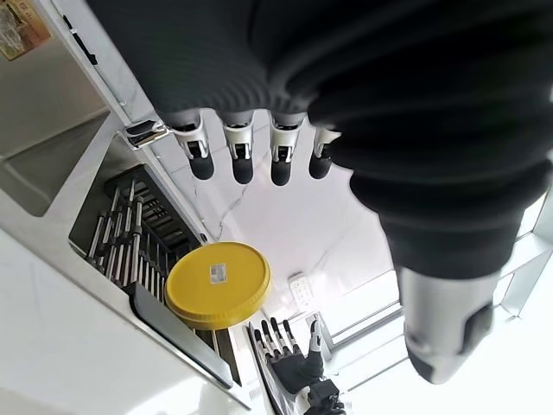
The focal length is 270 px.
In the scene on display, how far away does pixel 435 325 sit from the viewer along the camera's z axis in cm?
7.5

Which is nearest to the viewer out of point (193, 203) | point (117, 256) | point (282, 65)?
point (282, 65)

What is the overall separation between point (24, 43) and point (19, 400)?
1.567 ft

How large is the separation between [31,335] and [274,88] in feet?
0.51

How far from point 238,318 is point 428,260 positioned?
1.262ft

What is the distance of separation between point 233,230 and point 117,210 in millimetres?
419

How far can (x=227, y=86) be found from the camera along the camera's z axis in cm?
7.3

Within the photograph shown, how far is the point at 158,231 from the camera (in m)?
0.55

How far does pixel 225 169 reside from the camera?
2.297 ft

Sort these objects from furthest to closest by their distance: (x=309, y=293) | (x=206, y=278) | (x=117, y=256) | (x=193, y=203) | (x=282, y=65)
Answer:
(x=309, y=293) > (x=193, y=203) > (x=206, y=278) > (x=117, y=256) > (x=282, y=65)

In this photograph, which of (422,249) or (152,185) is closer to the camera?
(422,249)

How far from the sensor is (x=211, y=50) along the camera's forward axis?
0.06 metres

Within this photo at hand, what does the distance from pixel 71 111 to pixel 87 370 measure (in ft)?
1.46

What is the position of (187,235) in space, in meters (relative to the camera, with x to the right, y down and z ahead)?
(-0.202, 0.026, 0.578)

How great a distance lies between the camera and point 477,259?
2.36 inches

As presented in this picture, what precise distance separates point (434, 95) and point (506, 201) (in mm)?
25

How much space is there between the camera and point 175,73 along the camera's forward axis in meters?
0.07

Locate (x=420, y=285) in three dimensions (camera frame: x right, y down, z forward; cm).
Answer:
(3.6, 1.6, 7.0)

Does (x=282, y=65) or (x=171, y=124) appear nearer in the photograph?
(x=282, y=65)

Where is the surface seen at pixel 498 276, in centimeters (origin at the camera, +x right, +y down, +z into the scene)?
(5.1, 1.2, 6.4)

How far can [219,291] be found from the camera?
0.43 metres

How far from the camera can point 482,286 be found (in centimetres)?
6.5
